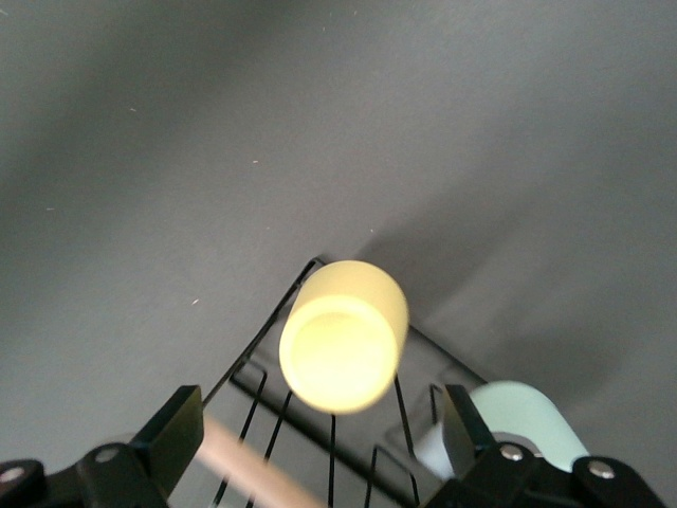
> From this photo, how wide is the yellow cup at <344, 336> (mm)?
55 millimeters
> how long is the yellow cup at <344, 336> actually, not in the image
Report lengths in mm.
83 millimeters
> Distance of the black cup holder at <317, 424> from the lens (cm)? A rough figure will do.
36 centimeters
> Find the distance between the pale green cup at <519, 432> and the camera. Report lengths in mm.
228 millimeters
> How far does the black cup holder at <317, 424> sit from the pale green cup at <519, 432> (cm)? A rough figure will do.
19 centimeters
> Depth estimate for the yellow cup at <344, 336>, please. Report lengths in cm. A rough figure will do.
19 centimeters
